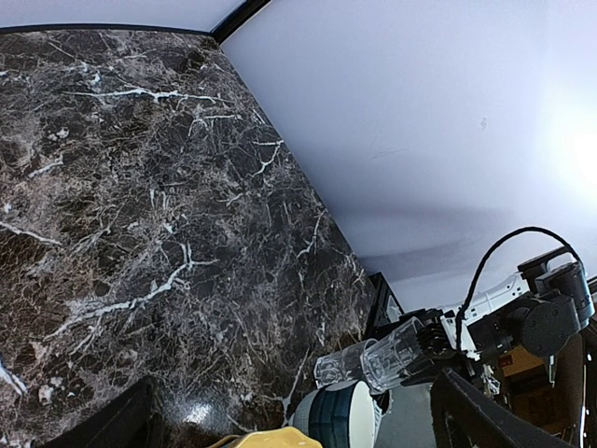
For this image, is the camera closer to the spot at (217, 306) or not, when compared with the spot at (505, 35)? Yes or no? yes
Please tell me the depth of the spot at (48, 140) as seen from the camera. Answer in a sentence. The spot at (48, 140) sits about 0.257 metres away.
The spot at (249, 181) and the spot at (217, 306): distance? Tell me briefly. ~0.227 metres
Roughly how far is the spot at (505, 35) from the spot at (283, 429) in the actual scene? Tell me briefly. ~0.755 metres
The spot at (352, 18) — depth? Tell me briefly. 0.577 metres from the camera.
